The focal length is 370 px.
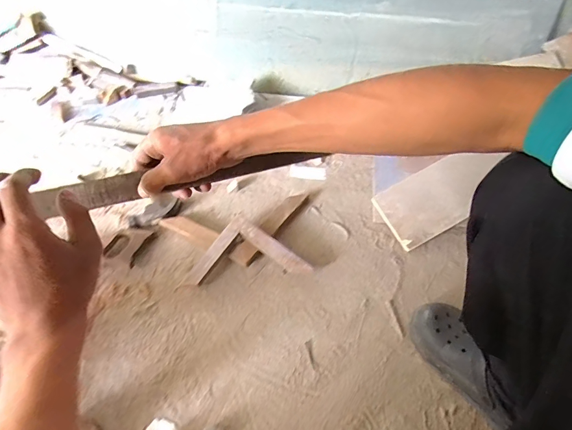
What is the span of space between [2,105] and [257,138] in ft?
3.608

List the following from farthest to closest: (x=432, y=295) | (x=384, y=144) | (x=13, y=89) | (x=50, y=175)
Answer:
(x=13, y=89)
(x=50, y=175)
(x=432, y=295)
(x=384, y=144)

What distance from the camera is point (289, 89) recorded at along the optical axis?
1.124 metres

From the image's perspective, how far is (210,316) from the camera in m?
0.720

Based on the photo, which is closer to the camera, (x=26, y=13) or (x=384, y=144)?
(x=384, y=144)

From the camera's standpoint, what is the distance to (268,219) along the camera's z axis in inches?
33.64

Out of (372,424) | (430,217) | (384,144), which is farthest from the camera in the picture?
(430,217)

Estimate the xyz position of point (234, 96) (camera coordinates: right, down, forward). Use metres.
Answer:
(-0.146, -0.336, 1.045)

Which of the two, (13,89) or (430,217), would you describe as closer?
(430,217)

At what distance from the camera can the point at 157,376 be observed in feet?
2.130

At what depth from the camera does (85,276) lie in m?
0.309

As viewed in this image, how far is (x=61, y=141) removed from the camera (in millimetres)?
1029

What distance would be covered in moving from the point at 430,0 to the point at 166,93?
2.610 feet

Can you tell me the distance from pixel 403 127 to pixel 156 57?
42.04 inches

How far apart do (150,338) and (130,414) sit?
0.421ft

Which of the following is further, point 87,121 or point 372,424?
point 87,121

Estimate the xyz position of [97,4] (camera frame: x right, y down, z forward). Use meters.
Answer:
(-0.561, -0.626, 1.096)

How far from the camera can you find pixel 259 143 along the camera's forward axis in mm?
362

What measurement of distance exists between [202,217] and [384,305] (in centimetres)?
45.3

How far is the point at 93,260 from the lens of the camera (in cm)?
32.1

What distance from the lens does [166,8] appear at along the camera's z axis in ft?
3.594

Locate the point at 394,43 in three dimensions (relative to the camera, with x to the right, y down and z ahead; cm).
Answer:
(32.7, -51.5, 110.9)

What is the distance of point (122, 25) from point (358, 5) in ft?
2.323
